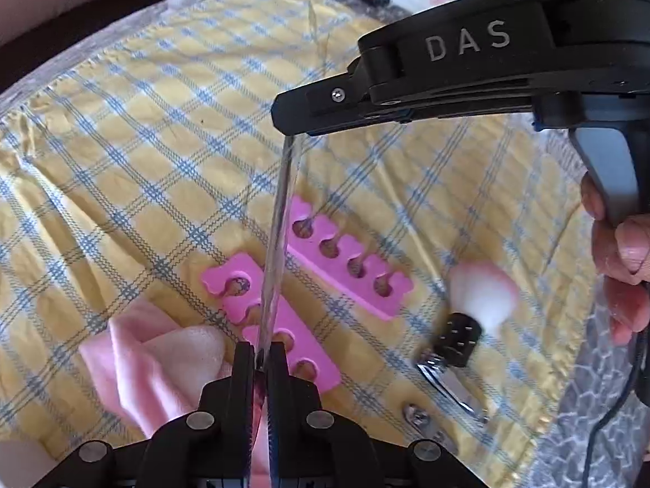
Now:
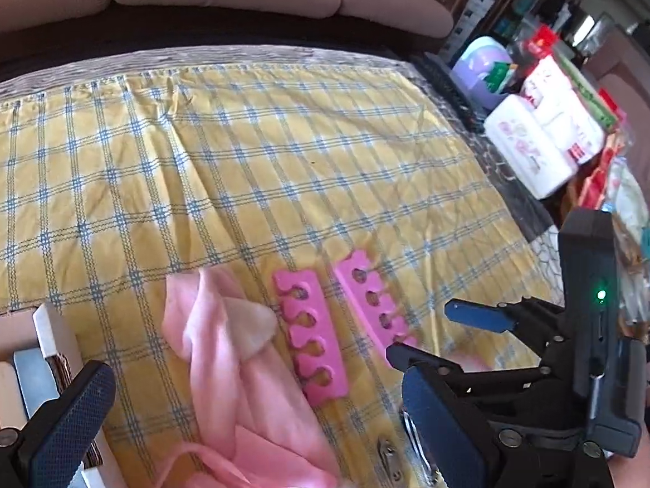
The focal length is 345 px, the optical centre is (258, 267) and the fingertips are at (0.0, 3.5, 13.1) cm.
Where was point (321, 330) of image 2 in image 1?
[281, 318]
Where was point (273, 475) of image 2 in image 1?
out of view
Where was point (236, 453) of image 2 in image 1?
out of view
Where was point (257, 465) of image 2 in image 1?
out of view
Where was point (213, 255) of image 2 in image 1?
[126, 289]
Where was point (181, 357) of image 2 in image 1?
[134, 426]
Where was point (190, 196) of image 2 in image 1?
[79, 233]
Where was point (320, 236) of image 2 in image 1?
[239, 203]
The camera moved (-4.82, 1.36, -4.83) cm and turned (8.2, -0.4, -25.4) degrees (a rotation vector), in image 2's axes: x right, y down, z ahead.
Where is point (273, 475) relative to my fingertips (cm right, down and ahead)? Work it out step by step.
Same point in image 1: out of view, so can't triangulate
Depth by eye ≈ 17.1 cm
Right of the camera ≈ 0.9 cm
Down from the camera ≈ 11.9 cm
From the fingertips = (right, down, depth) − fingertips = (0.9, 11.9, 17.1) − (0.0, 3.5, 13.1) = (0.9, 8.4, 4.0) cm
If I closed now, would that point be between the fingertips? no
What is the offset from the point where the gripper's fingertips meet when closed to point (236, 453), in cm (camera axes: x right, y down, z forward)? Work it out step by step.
Same point in image 1: out of view, so can't triangulate
Depth by eye ≈ 17.3 cm
Right of the camera ≈ -1.2 cm
Down from the camera ≈ 10.5 cm
From the fingertips = (right, down, depth) − fingertips = (-1.2, 10.5, 17.3) − (0.0, 3.5, 13.1) = (-1.2, 7.0, 4.2) cm
If I closed now, would that point be between the fingertips? no
